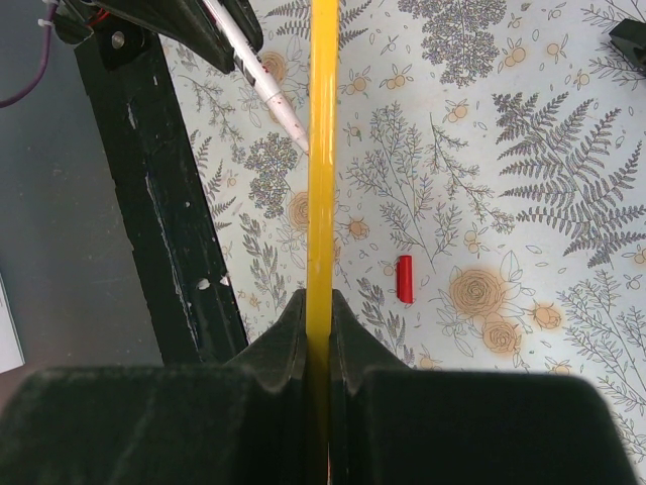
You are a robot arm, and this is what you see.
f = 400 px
**Question:** Based on this photo, what's the distance between the marker near x=273, y=91 and the red cap near x=406, y=280 in inches?
**Answer:** 8.8 inches

**Question:** Is the marker near x=273, y=91 in excess of 9 inches from the lens?
**Answer:** No

**Question:** Which of the red cap near x=406, y=280 and pixel x=75, y=355 is the camera farther from?
**Answer:** Pixel x=75, y=355

**Question:** whats closer to the camera pixel x=139, y=258 or pixel x=394, y=127
**Answer:** Pixel x=394, y=127

**Question:** Calculate the distance from pixel x=139, y=258 to pixel x=75, y=355. In inches, please.
**Answer:** 7.1 inches

**Question:** Depth to pixel x=479, y=307, please. In inches, please.
**Answer:** 13.2 inches

**Question:** Taking 8 inches as the threshold, is pixel x=398, y=296 beyond it from the camera?
**Answer:** Yes

**Question:** Any idea how far pixel x=372, y=231 is from pixel x=394, y=127 in inches?
**Answer:** 3.7 inches

